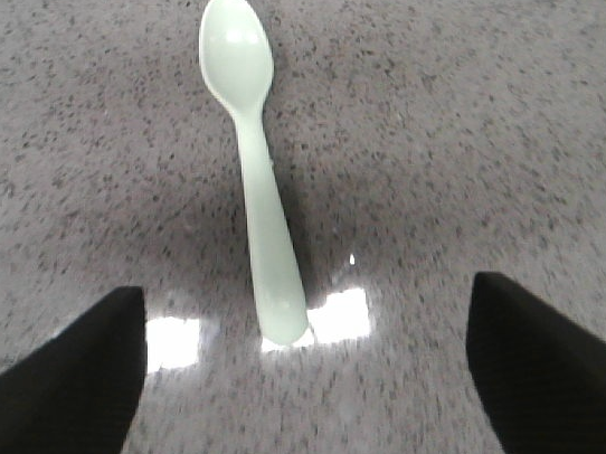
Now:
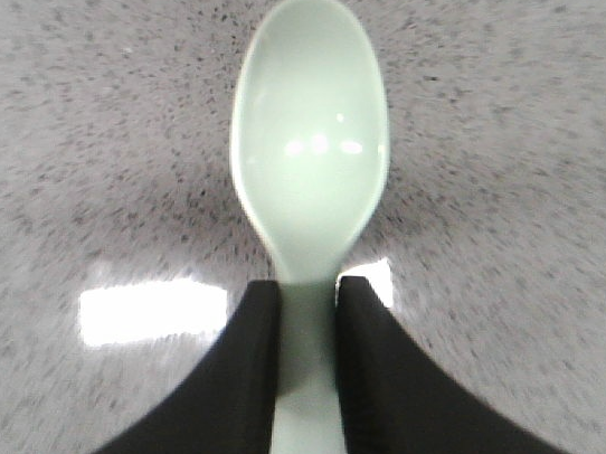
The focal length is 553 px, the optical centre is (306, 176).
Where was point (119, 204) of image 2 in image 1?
[96, 166]
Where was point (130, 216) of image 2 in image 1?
[107, 177]
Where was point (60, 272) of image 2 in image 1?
[43, 229]
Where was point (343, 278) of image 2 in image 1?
on the gripper
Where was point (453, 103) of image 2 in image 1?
[389, 73]
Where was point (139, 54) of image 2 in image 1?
[113, 36]
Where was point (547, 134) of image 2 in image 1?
[470, 98]
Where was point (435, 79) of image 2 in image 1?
[372, 54]
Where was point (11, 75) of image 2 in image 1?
[0, 56]
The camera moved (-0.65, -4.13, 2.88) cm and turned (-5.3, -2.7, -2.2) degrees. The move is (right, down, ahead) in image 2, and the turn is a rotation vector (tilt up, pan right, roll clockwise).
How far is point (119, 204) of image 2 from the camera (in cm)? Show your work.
In image 1: (96, 166)
Lens distortion: small
Without the rotation = (96, 166) rotated by (5.3, 2.7, 2.2) degrees = (126, 108)
Disparity in y = 108 - 204 = -96 px
Pixels from centre = 108 - 176 = -68 px
Depth = (focal length * move down - pixels from centre * move ahead) / disparity = (553 * (-4.13) - (-68) * 2.88) / (-96) = (-2283.89 - (-195.84)) / (-96) = -2088.05 / (-96) = 21.8 cm
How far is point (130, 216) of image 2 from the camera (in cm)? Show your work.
In image 1: (107, 177)
Lens distortion: small
Without the rotation = (107, 177) rotated by (5.3, 2.7, 2.2) degrees = (136, 119)
Disparity in y = 119 - 216 = -97 px
Pixels from centre = 119 - 176 = -57 px
Depth = (focal length * move down - pixels from centre * move ahead) / disparity = (553 * (-4.13) - (-57) * 2.88) / (-97) = (-2283.89 - (-164.16)) / (-97) = -2119.73 / (-97) = 21.9 cm
